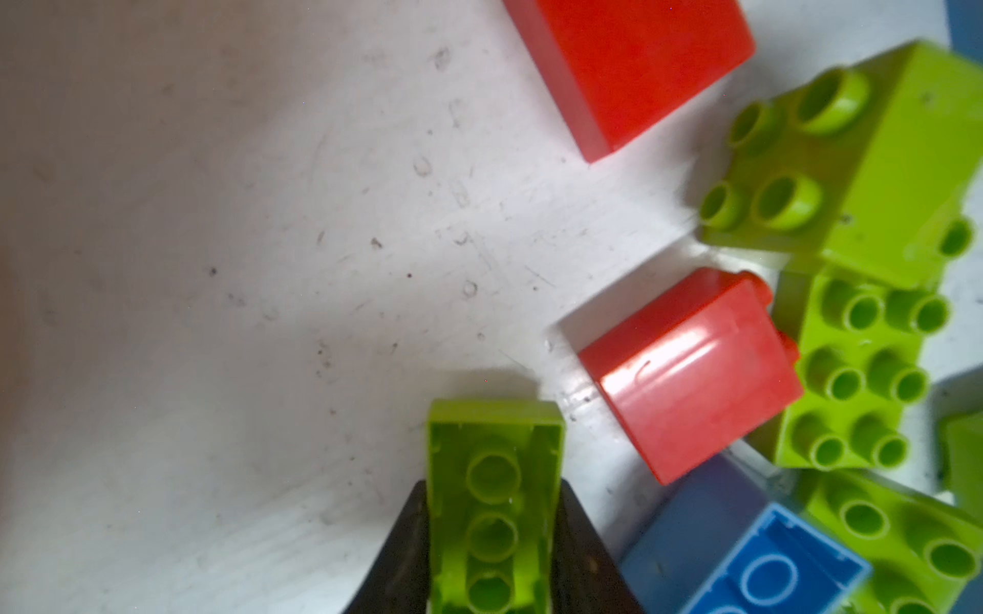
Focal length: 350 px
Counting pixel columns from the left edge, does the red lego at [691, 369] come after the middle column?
yes

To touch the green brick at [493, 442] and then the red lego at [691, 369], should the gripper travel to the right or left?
right

